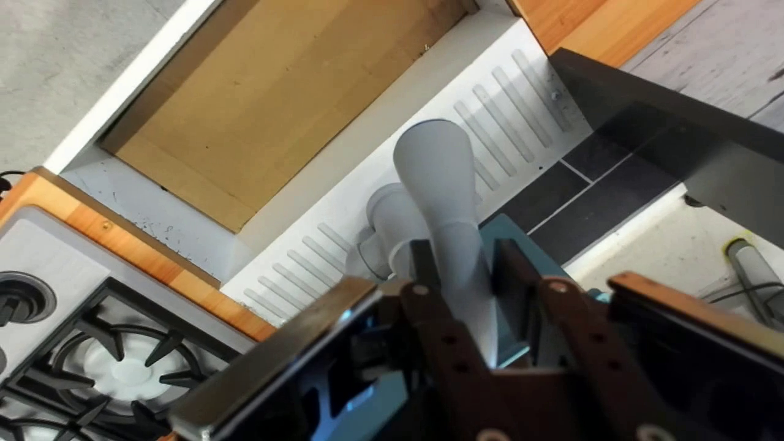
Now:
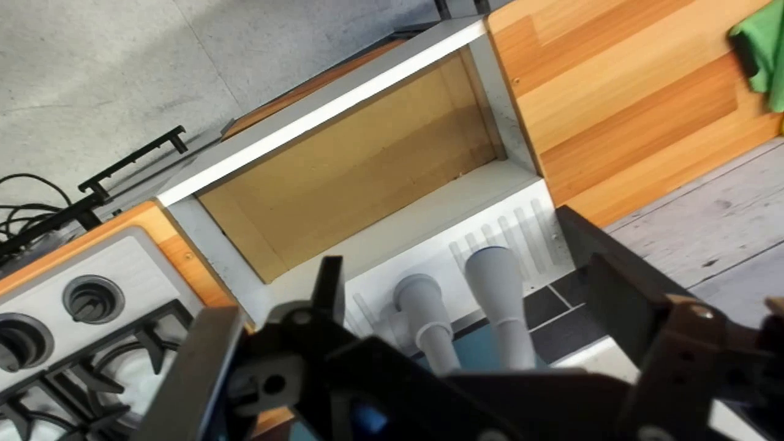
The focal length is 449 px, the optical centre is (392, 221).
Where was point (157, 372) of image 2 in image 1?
[119, 359]
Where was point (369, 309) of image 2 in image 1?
[341, 237]
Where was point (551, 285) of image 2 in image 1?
[564, 159]
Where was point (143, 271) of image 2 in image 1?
[57, 254]
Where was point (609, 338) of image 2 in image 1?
[643, 211]
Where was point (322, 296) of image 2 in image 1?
on the gripper
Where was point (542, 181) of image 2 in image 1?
[522, 23]
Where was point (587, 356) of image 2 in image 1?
[613, 242]
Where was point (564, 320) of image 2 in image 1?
[583, 199]
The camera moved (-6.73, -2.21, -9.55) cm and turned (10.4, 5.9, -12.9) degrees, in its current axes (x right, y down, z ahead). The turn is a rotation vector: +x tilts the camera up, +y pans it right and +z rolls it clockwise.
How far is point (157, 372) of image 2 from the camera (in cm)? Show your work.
Same point in image 1: (119, 359)
Lens distortion: small
Corrected for the turn = (119, 359) rotated by (-10.4, -5.9, 12.9) degrees = (-8, 387)
Parallax in x = -8 - 157 = -165 px
Pixels from centre = -8 - 392 = -400 px
Depth = (focal length * move right - pixels from centre * move ahead) / parallax = (449 * (-6.73) - (-400) * (-9.55)) / (-165) = (-3021.77 - 3820) / (-165) = -6841.77 / (-165) = 41.5 cm
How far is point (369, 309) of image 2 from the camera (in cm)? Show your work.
Same point in image 1: (341, 237)
Lens distortion: small
Corrected for the turn = (341, 237) rotated by (-10.4, -5.9, 12.9) degrees = (280, 303)
Parallax in x = 280 - 369 = -89 px
Pixels from centre = 280 - 392 = -112 px
Depth = (focal length * move right - pixels from centre * move ahead) / parallax = (449 * (-6.73) - (-112) * (-9.55)) / (-89) = (-3021.77 - 1069.6) / (-89) = -4091.37 / (-89) = 46.0 cm
